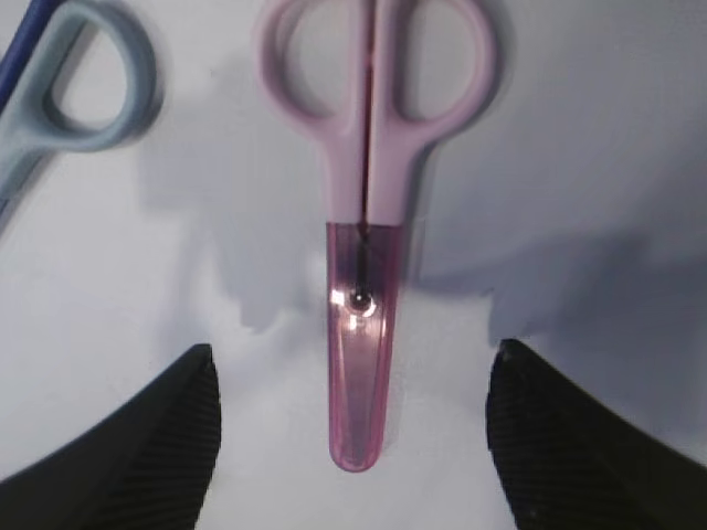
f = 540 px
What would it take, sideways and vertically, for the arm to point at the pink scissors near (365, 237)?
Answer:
0.004 meters right, then 0.021 meters up
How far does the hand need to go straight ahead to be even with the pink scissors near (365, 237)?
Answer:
~0.019 meters
